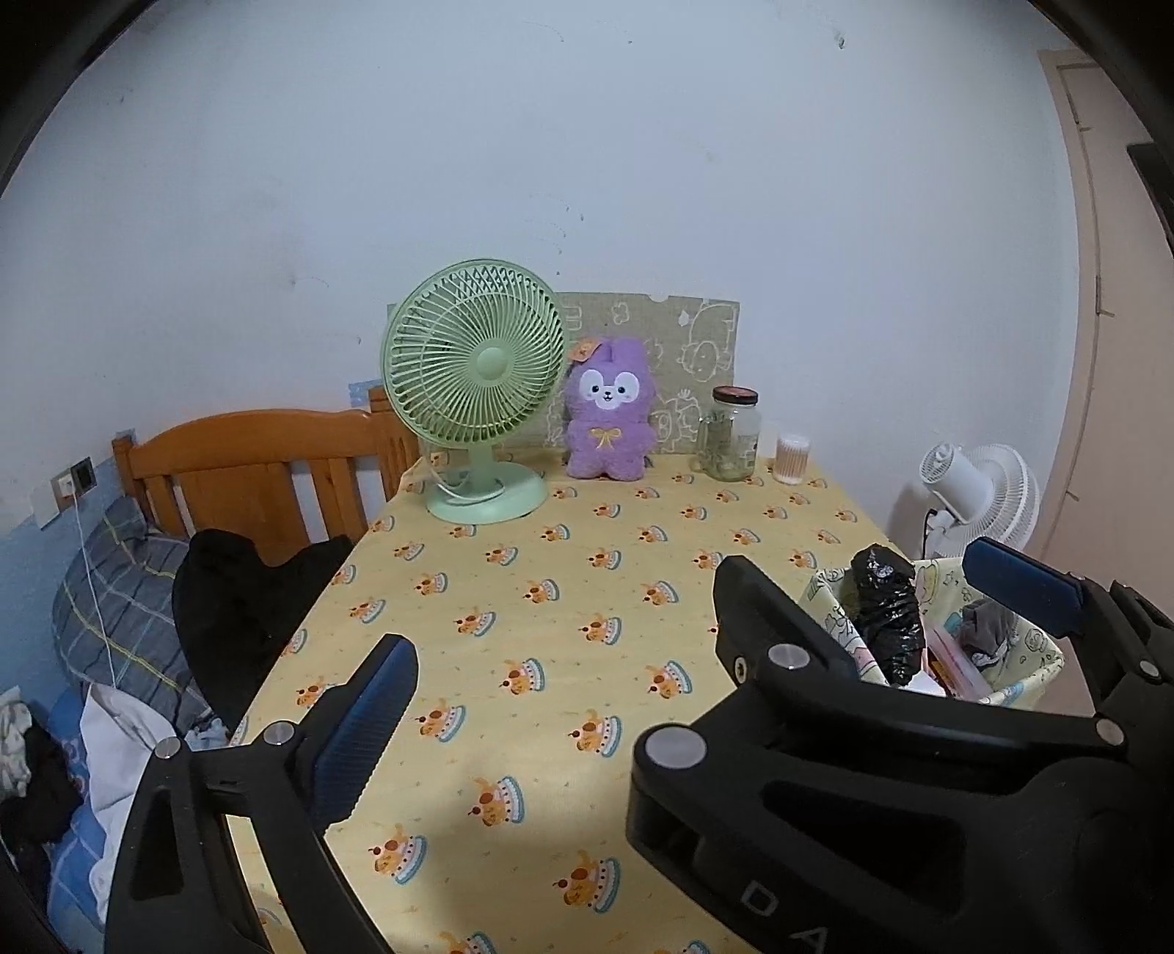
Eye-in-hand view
Based on the image, is the purple plush more than 200 mm across?
nope
Looking at the purple plush, would the green fan have to come closer to the camera or go farther from it to end up there?
farther
